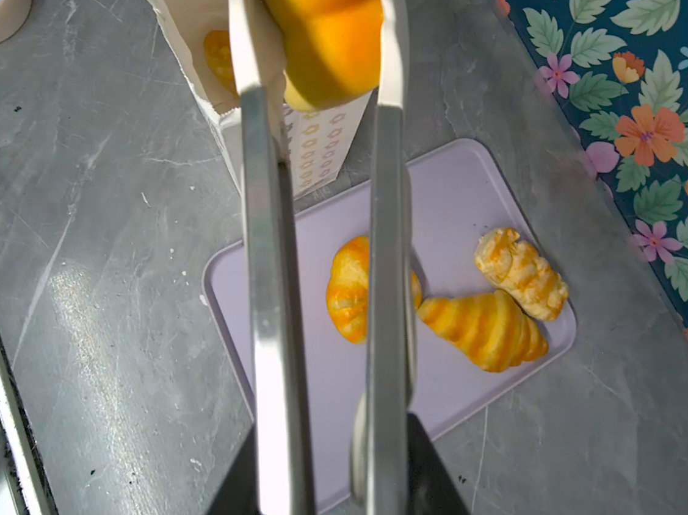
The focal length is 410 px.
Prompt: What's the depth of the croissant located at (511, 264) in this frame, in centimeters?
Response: 46 cm

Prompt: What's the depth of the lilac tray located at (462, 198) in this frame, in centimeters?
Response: 52 cm

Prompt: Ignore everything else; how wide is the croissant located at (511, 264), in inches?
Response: 2 in

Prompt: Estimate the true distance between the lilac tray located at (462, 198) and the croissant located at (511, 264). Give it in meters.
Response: 0.10 m

